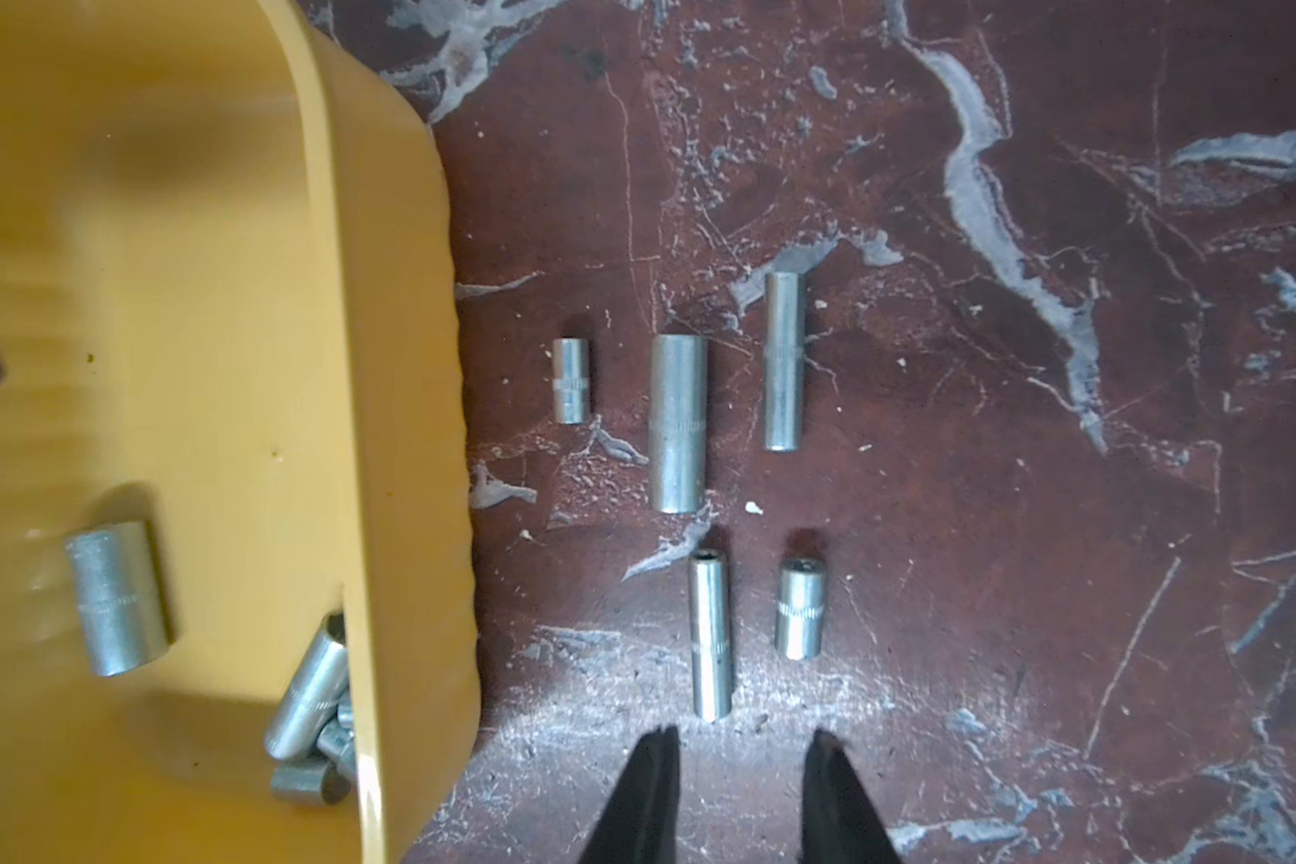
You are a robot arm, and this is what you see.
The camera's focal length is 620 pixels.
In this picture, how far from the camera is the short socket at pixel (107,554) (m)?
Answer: 0.206 m or so.
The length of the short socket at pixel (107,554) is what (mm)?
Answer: It comes to about 46 mm.
